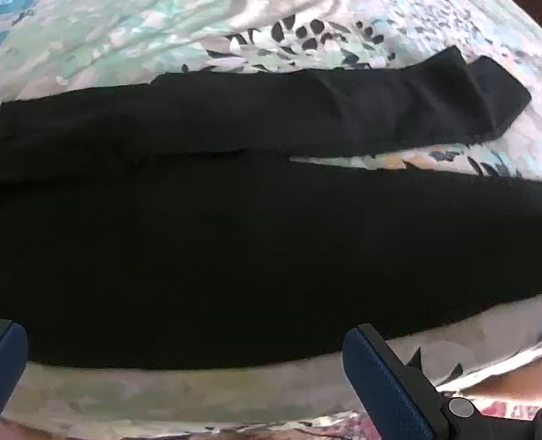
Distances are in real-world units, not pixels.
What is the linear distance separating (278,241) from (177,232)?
0.09m

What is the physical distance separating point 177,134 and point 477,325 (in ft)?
1.21

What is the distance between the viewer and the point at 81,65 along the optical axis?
1.670 feet

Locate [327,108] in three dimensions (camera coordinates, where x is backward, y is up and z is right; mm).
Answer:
(-449, 135, 73)

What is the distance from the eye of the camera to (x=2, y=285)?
0.919ft

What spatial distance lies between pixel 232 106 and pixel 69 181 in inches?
8.17

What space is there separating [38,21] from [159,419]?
30.16 inches

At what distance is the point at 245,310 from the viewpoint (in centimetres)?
30.5

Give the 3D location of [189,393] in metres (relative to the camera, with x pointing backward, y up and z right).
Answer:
(-0.270, -0.136, -0.058)

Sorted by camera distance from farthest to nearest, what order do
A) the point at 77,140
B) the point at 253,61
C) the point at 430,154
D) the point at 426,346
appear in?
1. the point at 253,61
2. the point at 430,154
3. the point at 77,140
4. the point at 426,346

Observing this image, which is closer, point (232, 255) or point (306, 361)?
point (306, 361)

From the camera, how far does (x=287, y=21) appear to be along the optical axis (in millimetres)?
608

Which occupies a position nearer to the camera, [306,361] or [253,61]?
[306,361]

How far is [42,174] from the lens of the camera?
35.3 cm

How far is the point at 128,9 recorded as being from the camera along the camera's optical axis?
2.038 feet

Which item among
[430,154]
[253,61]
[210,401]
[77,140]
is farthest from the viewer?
[253,61]

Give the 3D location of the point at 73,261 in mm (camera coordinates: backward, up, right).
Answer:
(-308, -39, -176)

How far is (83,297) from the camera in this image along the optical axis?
29.1 cm

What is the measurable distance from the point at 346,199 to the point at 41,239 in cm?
30.5

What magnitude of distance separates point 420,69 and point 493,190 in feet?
0.76

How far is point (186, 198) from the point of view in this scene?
0.36 meters

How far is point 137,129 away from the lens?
39.1 centimetres

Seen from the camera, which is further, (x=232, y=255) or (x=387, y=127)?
(x=387, y=127)
